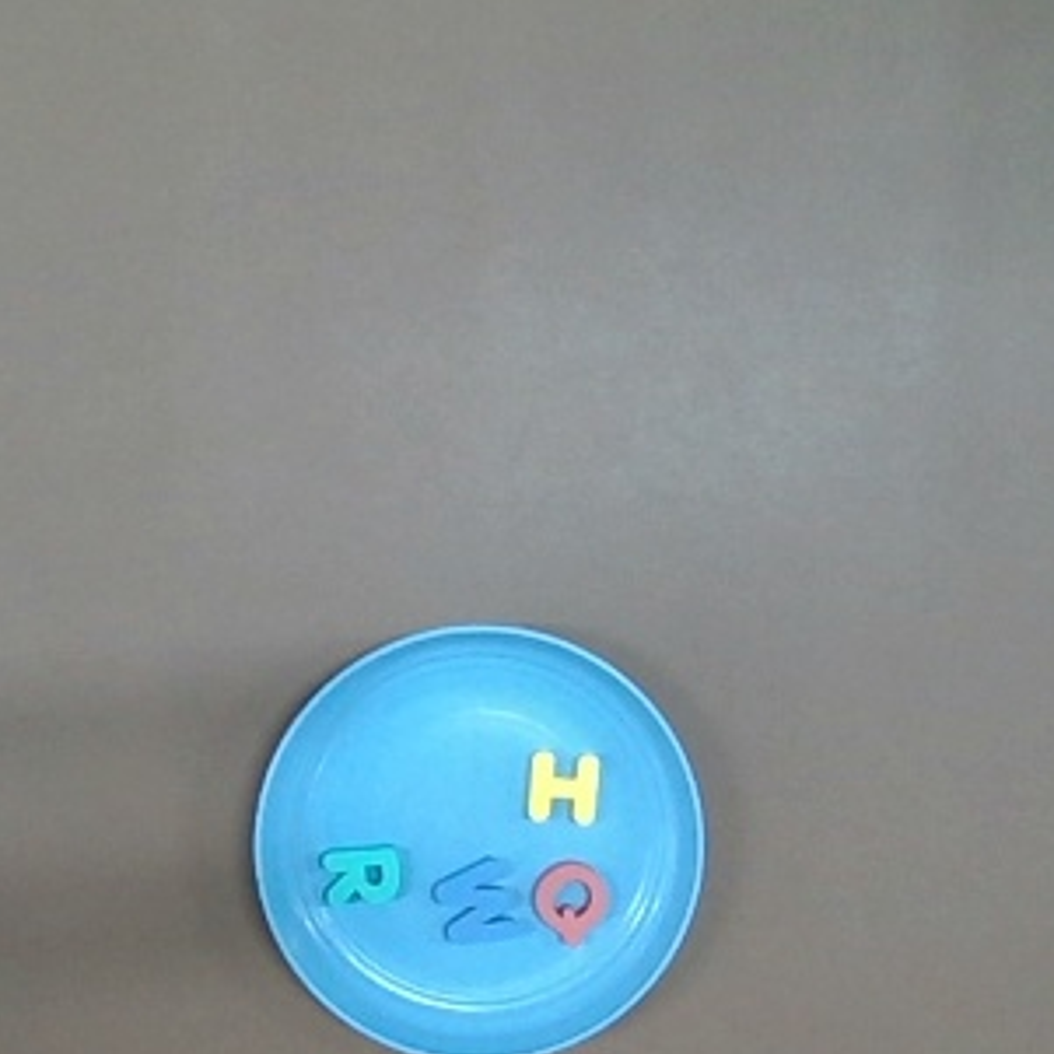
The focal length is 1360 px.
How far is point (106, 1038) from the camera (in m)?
0.631
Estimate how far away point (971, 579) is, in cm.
60.3
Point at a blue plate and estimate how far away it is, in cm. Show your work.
Pixel: (477, 810)
Opposite edges: (257, 845), (702, 845)
Size in pixels = 702 - 257 = 445 px
Actual size ≈ 19.6 cm
Distance from the camera = focal length * actual size / size in pixels = 1360 * 19.6 / 445 = 59.9 cm
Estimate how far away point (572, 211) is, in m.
0.587
